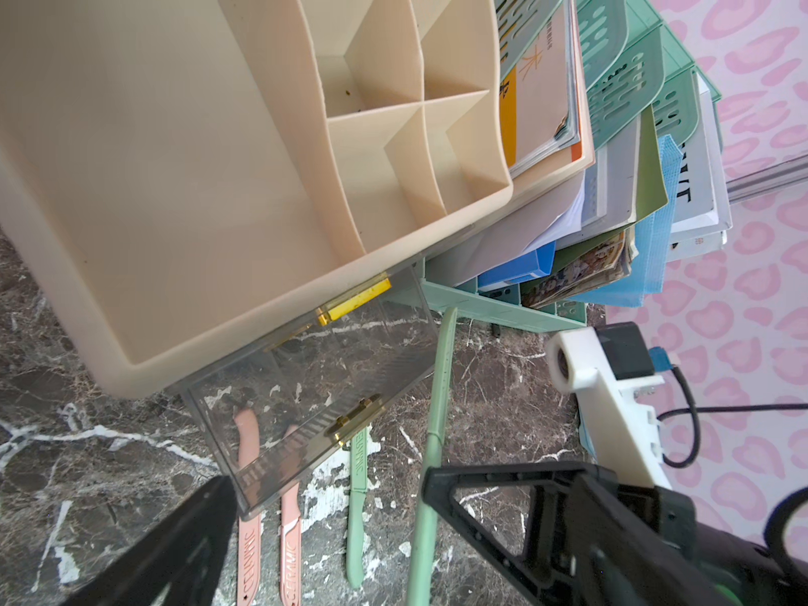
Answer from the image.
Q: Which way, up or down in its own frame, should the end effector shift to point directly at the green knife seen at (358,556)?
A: Down
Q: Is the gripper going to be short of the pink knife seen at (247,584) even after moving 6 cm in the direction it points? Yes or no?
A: Yes
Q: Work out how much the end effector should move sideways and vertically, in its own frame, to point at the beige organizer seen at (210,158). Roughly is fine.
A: 7 cm left and 7 cm up
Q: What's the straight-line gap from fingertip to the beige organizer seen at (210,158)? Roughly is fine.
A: ~13 cm
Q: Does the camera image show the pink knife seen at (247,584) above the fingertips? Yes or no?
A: No
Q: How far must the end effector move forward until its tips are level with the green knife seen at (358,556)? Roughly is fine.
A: ~15 cm
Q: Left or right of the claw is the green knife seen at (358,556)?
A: Left
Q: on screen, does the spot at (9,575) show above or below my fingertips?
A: Below
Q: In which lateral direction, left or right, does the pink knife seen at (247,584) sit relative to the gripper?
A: Left
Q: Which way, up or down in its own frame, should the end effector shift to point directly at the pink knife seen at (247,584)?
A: Down
